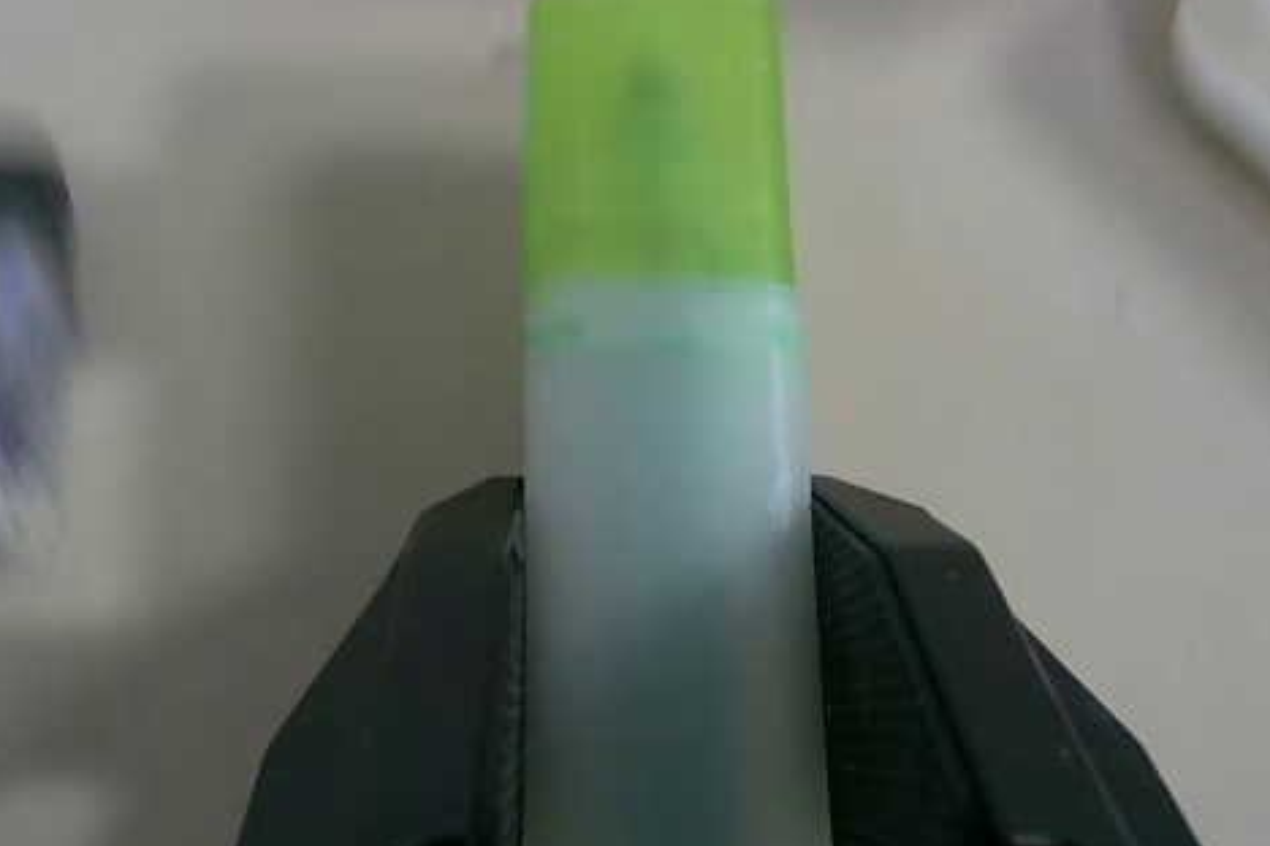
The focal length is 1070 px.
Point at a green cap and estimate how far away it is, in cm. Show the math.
Position in the image: (658, 139)
Endpoints: (527, 127), (782, 127)
Size in pixels = 782 − 527 = 255 px
Physical size ≈ 2.4 cm
Distance = focal length × physical size ÷ size in pixels = 1070 × 2.4 ÷ 255 = 10.1 cm
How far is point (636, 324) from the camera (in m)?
0.092
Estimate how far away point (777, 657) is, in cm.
8.4
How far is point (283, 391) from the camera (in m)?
0.113
